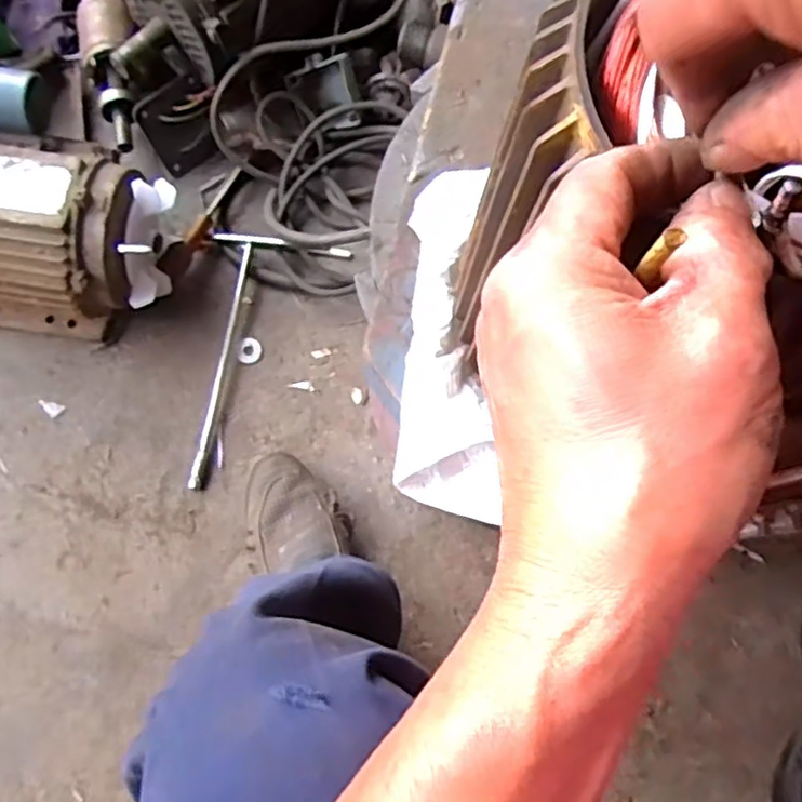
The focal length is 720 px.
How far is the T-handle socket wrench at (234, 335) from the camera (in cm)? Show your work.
Opposite edges: (226, 232), (202, 490)
True span across the view ≈ 27.7 cm
Span in pixels = √((226 − 202)² + (490 − 232)²) = 259 px
Distance = focal length × true span ÷ span in pixels = 720 × 27.7 ÷ 259 = 77.0 cm
